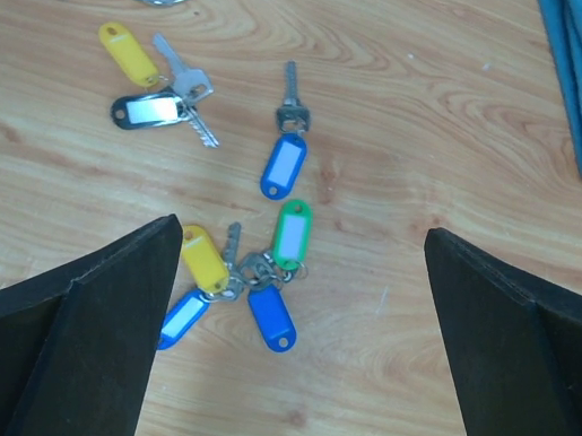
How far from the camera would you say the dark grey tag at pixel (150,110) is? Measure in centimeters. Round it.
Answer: Roughly 29 cm.
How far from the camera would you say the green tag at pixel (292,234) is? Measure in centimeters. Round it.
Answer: Roughly 31 cm.
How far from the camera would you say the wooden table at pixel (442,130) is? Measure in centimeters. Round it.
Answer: Roughly 34 cm.
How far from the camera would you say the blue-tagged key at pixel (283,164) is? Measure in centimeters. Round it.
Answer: Roughly 31 cm.
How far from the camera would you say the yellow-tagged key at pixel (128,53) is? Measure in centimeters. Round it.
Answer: Roughly 29 cm.
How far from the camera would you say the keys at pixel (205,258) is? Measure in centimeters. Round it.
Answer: Roughly 30 cm.
